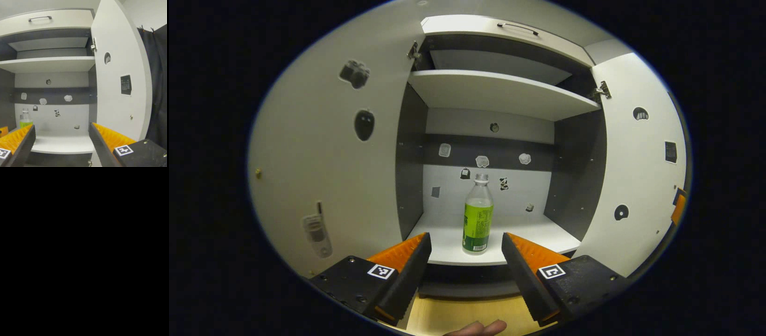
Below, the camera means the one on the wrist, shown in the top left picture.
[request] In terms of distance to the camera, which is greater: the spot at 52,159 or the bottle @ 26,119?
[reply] The spot at 52,159
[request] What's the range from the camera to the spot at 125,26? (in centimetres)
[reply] 16.7 centimetres
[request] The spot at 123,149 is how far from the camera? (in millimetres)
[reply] 73 millimetres
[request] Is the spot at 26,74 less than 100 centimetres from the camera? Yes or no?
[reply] Yes
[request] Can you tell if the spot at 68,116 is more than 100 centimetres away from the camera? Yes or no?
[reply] No
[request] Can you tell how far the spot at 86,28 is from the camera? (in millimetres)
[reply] 415 millimetres
